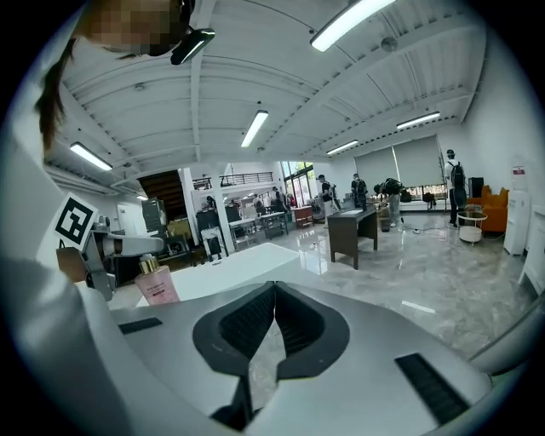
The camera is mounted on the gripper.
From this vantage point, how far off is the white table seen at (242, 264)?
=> 1.25m.
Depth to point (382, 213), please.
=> 3.28m.
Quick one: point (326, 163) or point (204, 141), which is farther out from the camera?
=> Point (326, 163).
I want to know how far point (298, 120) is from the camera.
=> 2.23m.
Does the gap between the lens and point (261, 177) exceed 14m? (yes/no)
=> No.
